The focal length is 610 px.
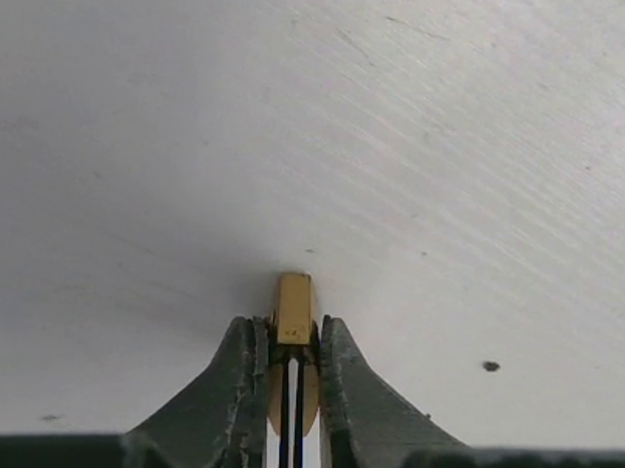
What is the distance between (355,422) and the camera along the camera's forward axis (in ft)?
0.27

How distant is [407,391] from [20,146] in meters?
0.12

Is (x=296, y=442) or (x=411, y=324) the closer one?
(x=296, y=442)

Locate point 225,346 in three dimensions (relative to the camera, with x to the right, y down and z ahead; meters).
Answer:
(-0.017, 0.022, 0.118)

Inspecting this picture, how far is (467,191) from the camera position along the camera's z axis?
14.3 cm

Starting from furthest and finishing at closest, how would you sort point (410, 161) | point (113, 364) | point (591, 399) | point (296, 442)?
point (591, 399)
point (113, 364)
point (410, 161)
point (296, 442)

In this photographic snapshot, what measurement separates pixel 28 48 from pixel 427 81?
0.260 ft

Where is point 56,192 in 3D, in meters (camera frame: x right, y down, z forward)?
(-0.056, -0.009, 0.132)

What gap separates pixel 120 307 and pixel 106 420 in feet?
0.14

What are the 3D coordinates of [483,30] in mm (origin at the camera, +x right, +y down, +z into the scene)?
(34, -41, 124)

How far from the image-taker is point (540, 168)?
5.60 inches

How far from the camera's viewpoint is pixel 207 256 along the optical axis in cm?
14.4

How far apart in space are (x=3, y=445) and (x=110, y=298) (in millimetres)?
119

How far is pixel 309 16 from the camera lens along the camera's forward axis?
0.391ft

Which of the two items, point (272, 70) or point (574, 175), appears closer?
point (272, 70)

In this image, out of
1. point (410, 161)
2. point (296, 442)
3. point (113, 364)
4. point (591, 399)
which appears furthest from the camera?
point (591, 399)

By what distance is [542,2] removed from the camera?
0.12 meters

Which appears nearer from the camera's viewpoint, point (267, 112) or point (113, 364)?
point (267, 112)

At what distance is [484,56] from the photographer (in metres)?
0.13

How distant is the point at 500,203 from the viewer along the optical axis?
146mm

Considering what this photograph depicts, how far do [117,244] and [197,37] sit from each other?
0.05m

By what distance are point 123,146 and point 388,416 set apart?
0.262 ft

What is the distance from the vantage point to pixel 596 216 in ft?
0.50
